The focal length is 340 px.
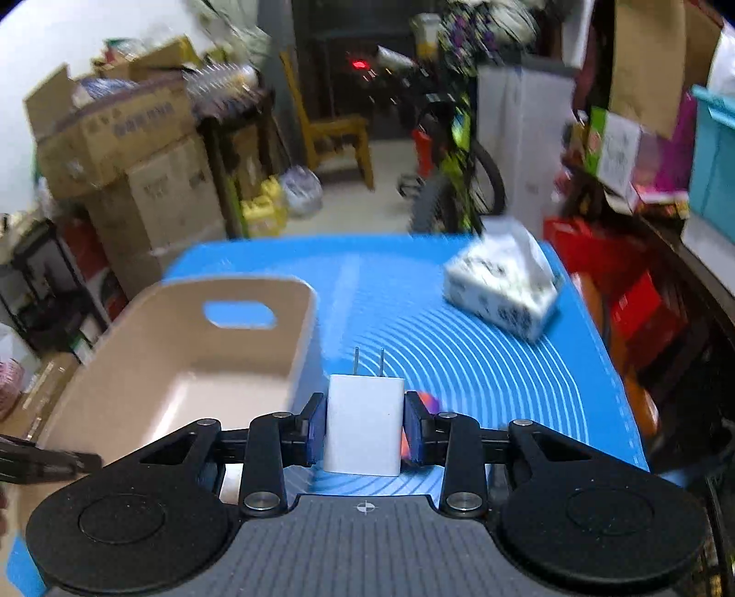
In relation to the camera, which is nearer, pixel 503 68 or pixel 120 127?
pixel 120 127

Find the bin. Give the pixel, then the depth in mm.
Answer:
(152,354), 315 mm

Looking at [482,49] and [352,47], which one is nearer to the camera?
[482,49]

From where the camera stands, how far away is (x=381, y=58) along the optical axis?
988 mm

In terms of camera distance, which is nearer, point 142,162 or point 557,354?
point 557,354

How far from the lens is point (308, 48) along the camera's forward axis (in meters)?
2.03

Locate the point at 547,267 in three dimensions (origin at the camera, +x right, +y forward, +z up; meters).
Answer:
(0.204, 0.345, 0.062)

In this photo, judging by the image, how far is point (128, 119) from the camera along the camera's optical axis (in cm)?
62.8

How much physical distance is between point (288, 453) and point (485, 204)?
1.60m

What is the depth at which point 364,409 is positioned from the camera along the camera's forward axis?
0.414 feet

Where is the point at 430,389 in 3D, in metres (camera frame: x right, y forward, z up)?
(0.064, 0.335, -0.066)

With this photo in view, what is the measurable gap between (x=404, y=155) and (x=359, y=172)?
504mm

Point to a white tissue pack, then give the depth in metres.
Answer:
(503, 287), 0.364 metres

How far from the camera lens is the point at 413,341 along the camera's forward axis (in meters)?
0.39

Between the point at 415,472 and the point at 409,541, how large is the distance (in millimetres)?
243

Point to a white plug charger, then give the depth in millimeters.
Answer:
(365,427), 124 millimeters

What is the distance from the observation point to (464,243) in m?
0.54

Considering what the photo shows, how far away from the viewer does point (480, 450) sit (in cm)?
7.7

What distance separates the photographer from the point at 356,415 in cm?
12.6

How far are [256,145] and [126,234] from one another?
91.1 centimetres
